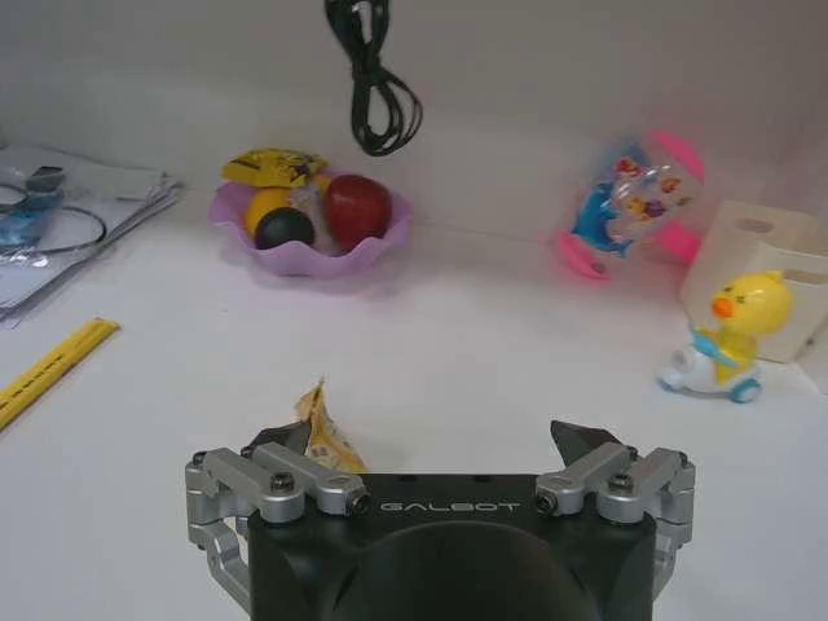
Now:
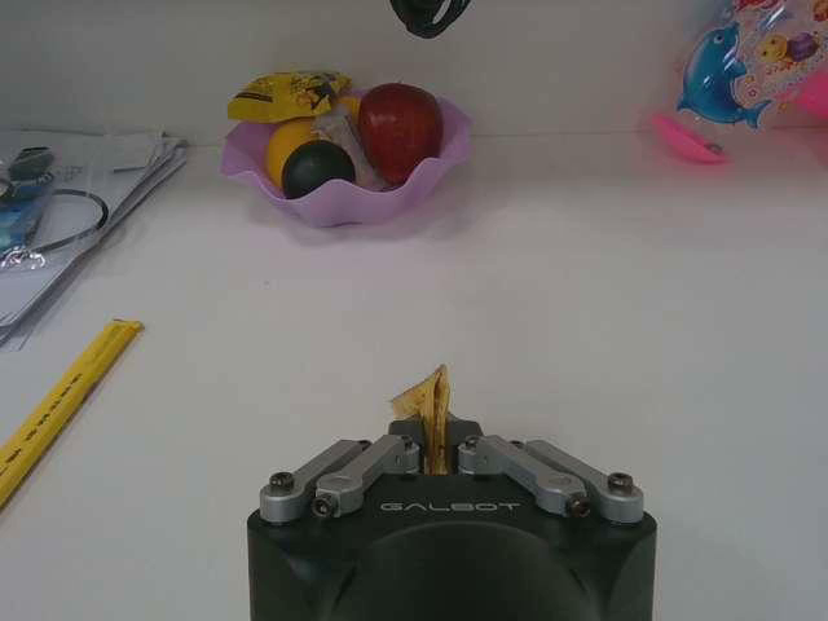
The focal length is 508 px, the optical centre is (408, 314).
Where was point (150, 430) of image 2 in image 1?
[113, 405]
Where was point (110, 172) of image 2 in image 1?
[114, 199]
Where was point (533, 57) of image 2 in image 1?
[472, 173]
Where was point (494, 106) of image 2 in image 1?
[439, 204]
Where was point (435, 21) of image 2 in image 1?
[385, 147]
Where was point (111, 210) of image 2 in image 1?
[109, 230]
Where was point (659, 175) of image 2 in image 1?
[553, 280]
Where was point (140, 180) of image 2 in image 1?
[137, 210]
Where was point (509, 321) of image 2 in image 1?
[407, 370]
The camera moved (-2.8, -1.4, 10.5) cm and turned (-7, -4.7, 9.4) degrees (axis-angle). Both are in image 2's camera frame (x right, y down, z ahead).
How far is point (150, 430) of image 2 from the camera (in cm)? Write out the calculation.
In image 1: (113, 405)
Lens distortion: small
Corrected for the turn = (113, 405) rotated by (7, 4.7, -9.4) degrees = (184, 380)
Shift in y = 380 - 430 = -50 px
Pixels from centre = 380 - 314 = 66 px
Depth = (focal length * move down - pixels from centre * move ahead) / shift = (508 * (-1.4) - 66 * 10.5) / (-50) = (-711.2 - 693) / (-50) = -1404.2 / (-50) = 28.1 cm
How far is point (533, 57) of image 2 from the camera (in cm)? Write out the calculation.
In image 1: (472, 173)
Lens distortion: small
Corrected for the turn = (472, 173) rotated by (7, 4.7, -9.4) degrees = (488, 89)
Shift in x = 488 - 533 = -45 px
Pixels from centre = 488 - 408 = 80 px
Depth = (focal length * move right - pixels from centre * move ahead) / shift = (508 * (-2.8) - 80 * 10.5) / (-45) = (-1422.4 - 840) / (-45) = -2262.4 / (-45) = 50.3 cm
